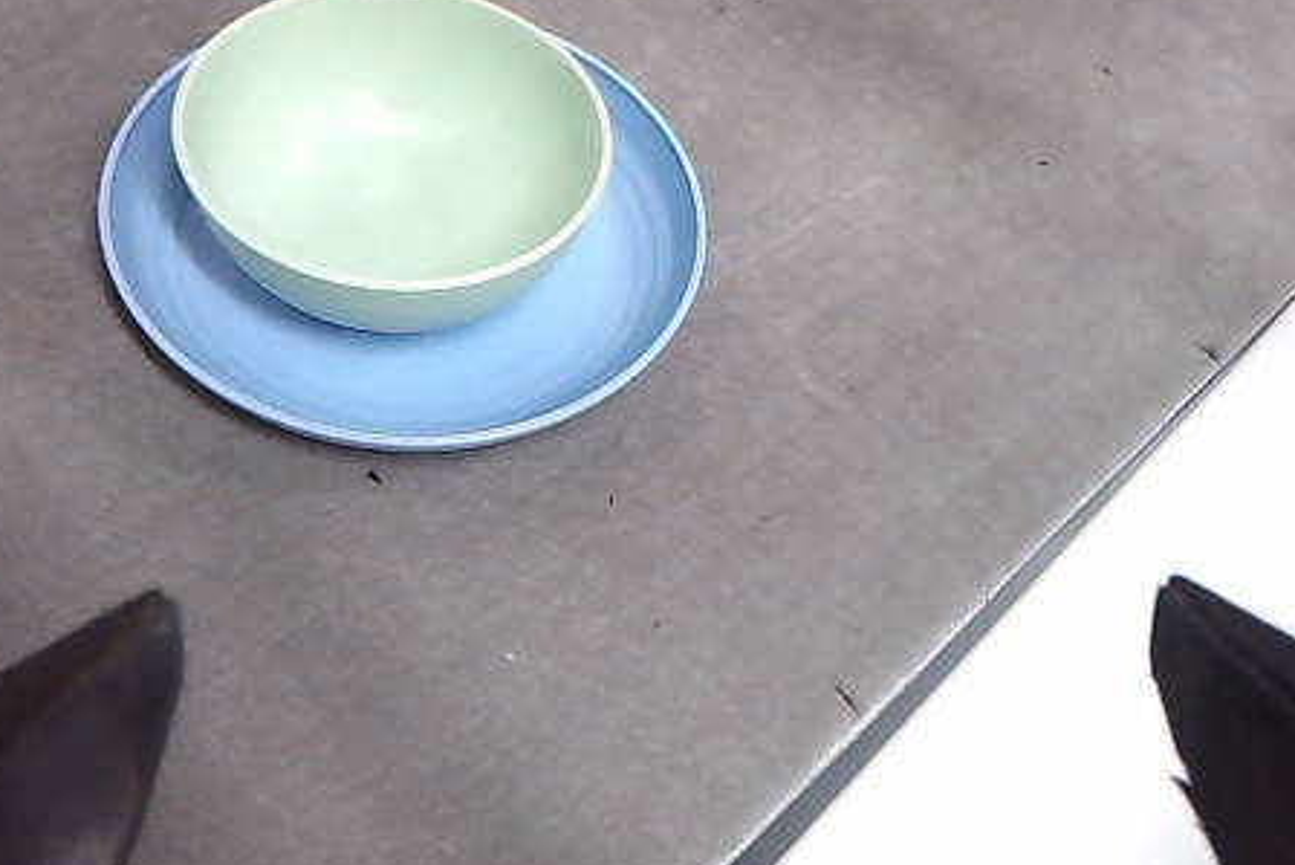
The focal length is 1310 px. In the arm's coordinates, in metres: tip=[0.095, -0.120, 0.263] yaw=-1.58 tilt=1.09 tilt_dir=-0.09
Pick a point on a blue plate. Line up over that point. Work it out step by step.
Blue plate: pixel (513, 374)
Where the gripper would land: below the image
Gap right in the image ≈ -0.017 m
Gap up in the image ≈ 0.211 m
Image right, in the arm's axes = (cos(yaw), sin(yaw)) = (cos(-1.58), sin(-1.58)) = (-0.009, -1.000)
Image up, in the arm's axes = (-sin(yaw), cos(yaw)) = (1.000, -0.009)
Move = gap right * image right + gap up * image up = -0.017 * (-0.009, -1.000) + 0.211 * (1.000, -0.009) = (0.211, 0.015) m
Target = tip + move = (0.095, -0.120) + (0.211, 0.015) = (0.306, -0.105) m
Distance to move = sqrt(0.211^2 + 0.015^2) = 0.212 m
Lined up before moving (within 0.02 m)? 0.212 >= 0.02, so no
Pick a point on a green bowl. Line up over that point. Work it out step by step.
Green bowl: pixel (391, 146)
Where the gripper would land: below the image
Gap right in the image ≈ -0.070 m
Gap up in the image ≈ 0.306 m
Image right, in the arm's axes = (cos(yaw), sin(yaw)) = (cos(-1.58), sin(-1.58)) = (-0.009, -1.000)
Image up, in the arm's axes = (-sin(yaw), cos(yaw)) = (1.000, -0.009)
Move = gap right * image right + gap up * image up = -0.070 * (-0.009, -1.000) + 0.306 * (1.000, -0.009) = (0.307, 0.067) m
Target = tip + move = (0.095, -0.120) + (0.307, 0.067) = (0.402, -0.053) m
Distance to move = sqrt(0.307^2 + 0.067^2) = 0.314 m
Lined up before moving (within 0.02 m)? 0.314 >= 0.02, so no
